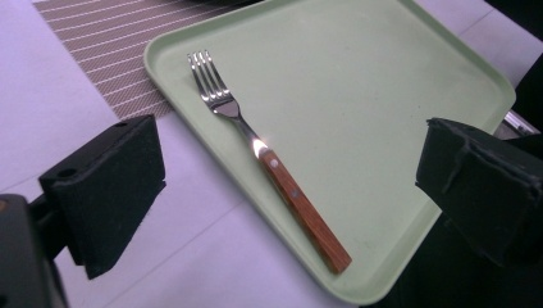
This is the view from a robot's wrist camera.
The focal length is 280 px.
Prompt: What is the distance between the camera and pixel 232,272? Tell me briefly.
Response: 17.8 centimetres, roughly.

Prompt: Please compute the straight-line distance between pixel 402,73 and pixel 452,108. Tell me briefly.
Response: About 7.0 centimetres apart.

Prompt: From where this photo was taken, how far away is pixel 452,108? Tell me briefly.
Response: I'd estimate 32.1 centimetres.

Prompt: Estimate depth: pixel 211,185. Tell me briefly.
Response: 20.3 centimetres or so.

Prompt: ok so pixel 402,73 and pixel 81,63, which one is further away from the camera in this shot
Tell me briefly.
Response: Pixel 402,73, it's more distant.

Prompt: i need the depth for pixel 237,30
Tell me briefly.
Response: Maybe 28.1 centimetres.

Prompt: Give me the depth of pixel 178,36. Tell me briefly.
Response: Approximately 25.0 centimetres.

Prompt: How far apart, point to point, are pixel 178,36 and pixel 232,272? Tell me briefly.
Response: The distance is about 20.4 centimetres.

